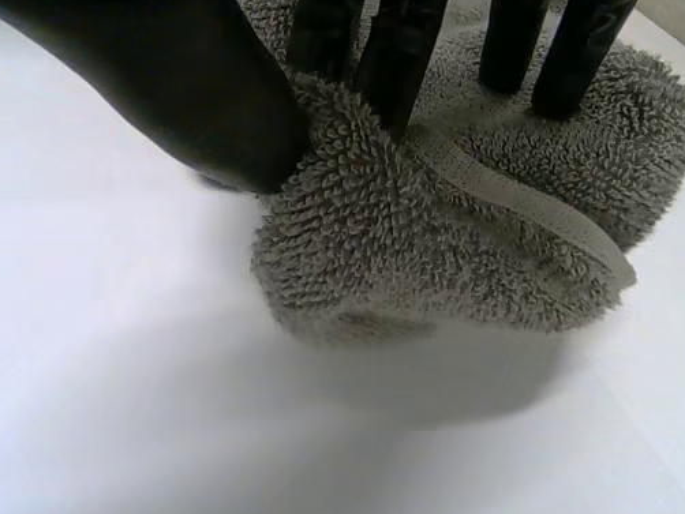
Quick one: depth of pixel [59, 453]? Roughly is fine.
approx. 21 cm

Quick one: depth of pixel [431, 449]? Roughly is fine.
approx. 25 cm

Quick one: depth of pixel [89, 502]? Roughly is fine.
approx. 20 cm

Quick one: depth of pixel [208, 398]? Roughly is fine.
approx. 23 cm

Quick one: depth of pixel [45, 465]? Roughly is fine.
approx. 20 cm

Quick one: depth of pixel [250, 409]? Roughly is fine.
approx. 23 cm

